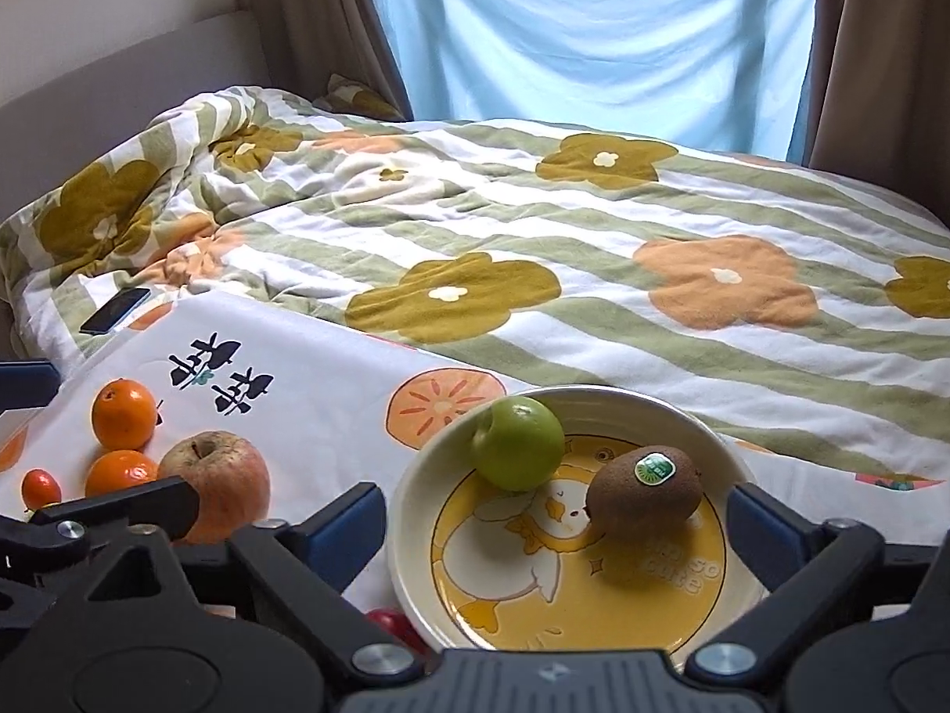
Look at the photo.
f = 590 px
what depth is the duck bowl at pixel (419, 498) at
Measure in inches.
12.3 in, roughly.
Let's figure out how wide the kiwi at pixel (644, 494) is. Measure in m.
That'd be about 0.063 m.
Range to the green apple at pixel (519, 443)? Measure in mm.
315 mm or so.
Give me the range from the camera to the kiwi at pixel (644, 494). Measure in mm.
Looks like 294 mm.
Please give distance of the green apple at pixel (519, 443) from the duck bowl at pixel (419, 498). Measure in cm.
6.4 cm or so.
